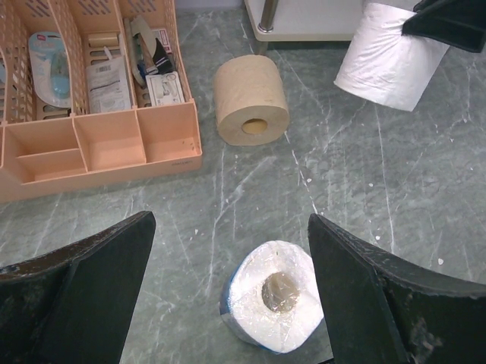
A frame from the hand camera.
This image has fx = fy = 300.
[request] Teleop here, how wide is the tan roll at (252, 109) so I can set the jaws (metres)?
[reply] Roughly 0.106 m
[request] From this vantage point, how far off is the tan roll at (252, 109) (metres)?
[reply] Roughly 0.430 m
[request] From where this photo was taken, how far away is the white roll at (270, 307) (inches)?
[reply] Roughly 11.9 in
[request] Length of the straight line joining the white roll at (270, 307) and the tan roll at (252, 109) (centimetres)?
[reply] Roughly 26.7 cm
